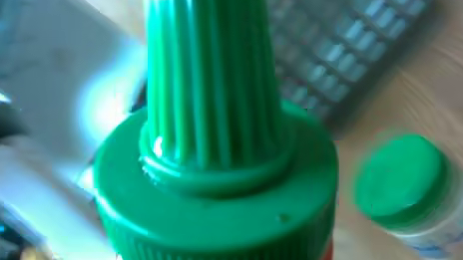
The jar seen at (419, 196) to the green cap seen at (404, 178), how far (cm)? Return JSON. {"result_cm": 1.4}
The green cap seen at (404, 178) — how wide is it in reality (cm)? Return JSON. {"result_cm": 5.8}
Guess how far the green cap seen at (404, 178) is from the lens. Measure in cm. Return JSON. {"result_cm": 19.6}
